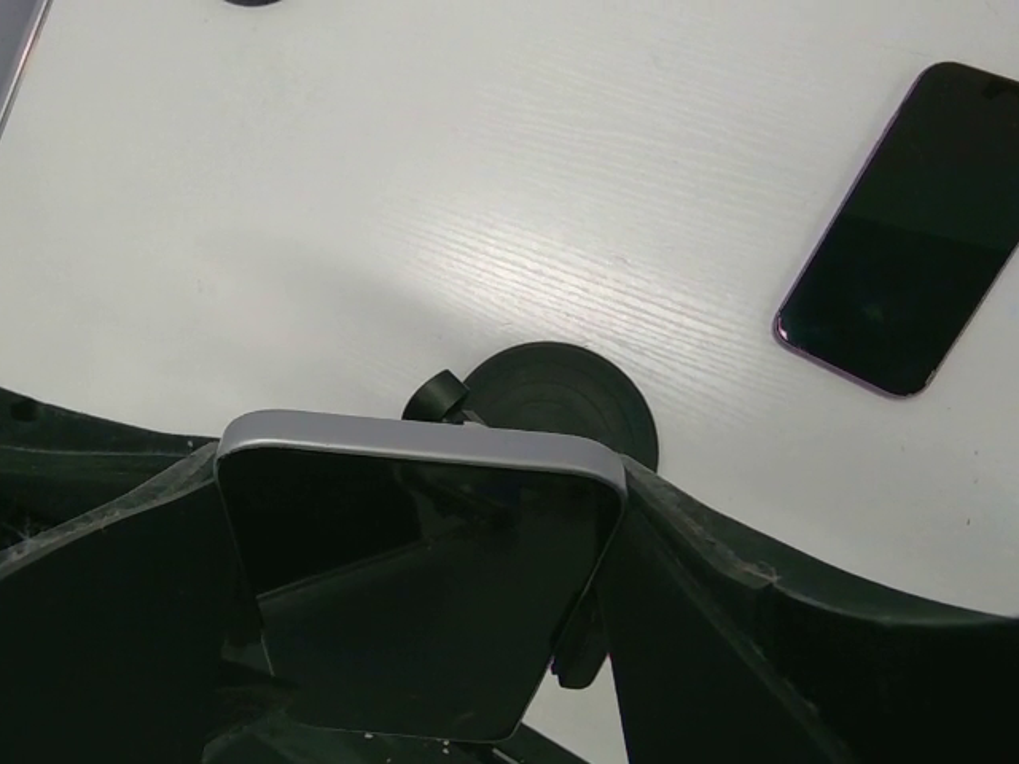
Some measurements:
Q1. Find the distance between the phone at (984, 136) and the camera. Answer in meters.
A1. 0.305 meters

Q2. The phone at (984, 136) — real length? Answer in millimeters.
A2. 146 millimeters

